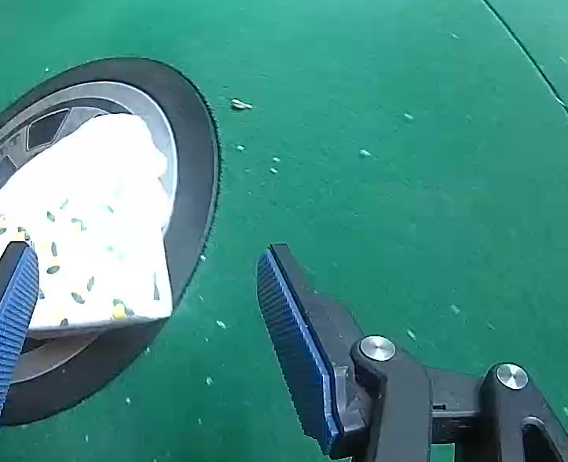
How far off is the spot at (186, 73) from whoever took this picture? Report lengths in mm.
Roughly 255 millimeters from the viewpoint.

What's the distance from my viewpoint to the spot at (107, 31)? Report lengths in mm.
The camera is 309 millimeters from the spot at (107, 31).

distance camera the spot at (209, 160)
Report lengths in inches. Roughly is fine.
Roughly 9 inches from the viewpoint.

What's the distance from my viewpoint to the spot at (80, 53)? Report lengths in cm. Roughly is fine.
31 centimeters or so.

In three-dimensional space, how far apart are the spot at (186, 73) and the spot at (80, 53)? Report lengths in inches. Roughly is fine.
Roughly 4 inches.

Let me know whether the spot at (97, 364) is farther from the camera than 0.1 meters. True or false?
true

